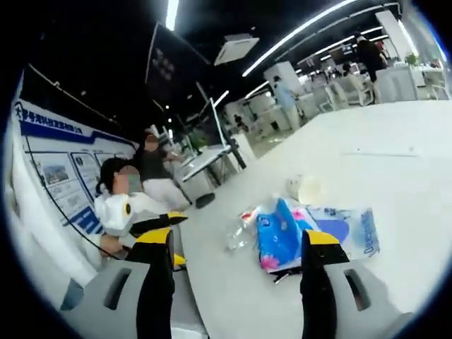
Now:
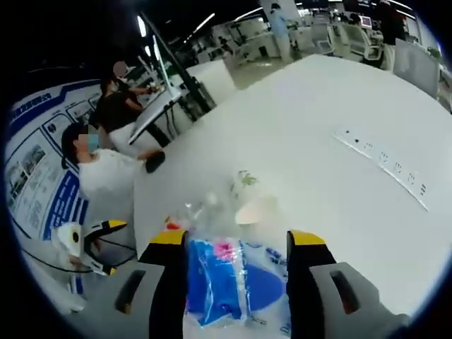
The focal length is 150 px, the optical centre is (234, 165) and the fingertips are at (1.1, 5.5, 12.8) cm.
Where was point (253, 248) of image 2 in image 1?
[315, 210]
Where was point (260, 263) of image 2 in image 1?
[324, 217]
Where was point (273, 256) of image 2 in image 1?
[331, 212]
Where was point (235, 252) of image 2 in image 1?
[305, 213]
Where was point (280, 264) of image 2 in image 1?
[338, 213]
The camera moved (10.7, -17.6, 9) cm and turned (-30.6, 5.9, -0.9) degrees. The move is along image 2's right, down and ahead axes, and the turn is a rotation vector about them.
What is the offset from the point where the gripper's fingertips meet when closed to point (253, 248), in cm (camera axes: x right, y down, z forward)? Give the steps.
In image 1: (315, 210)
Lens distortion: significant, but it mostly cancels in the depth
Corrected for the turn = (315, 210) rotated by (30.6, -5.9, 0.9) degrees = (295, 129)
Parallax in y = 129 - 248 = -119 px
Pixels from centre = 129 - 165 = -36 px
Depth = (focal length * move down - pixels from centre * move ahead) / parallax = (150 * (-17.6) - (-36) * 9) / (-119) = (-2640 - (-324)) / (-119) = -2316 / (-119) = 19.5 cm
Right of the camera: about 2.8 cm
Down from the camera: about 12.2 cm
From the fingertips = (right, down, depth) - fingertips = (2.8, 12.2, 19.5) - (1.1, 5.5, 12.8) = (1.7, 6.7, 6.7) cm
Between the fingers? no
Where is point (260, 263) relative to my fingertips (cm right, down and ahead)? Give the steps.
In image 1: (324, 217)
Lens distortion: significant, but it mostly cancels in the depth
Corrected for the turn = (324, 217) rotated by (30.6, -5.9, 0.9) degrees = (301, 135)
Parallax in y = 135 - 263 = -128 px
Pixels from centre = 135 - 165 = -30 px
Depth = (focal length * move down - pixels from centre * move ahead) / parallax = (150 * (-17.6) - (-30) * 9) / (-128) = (-2640 - (-270)) / (-128) = -2370 / (-128) = 18.5 cm
Right of the camera: about 3.8 cm
Down from the camera: about 14.5 cm
From the fingertips = (right, down, depth) - fingertips = (3.8, 14.5, 18.5) - (1.1, 5.5, 12.8) = (2.7, 9.0, 5.7) cm
Between the fingers? no
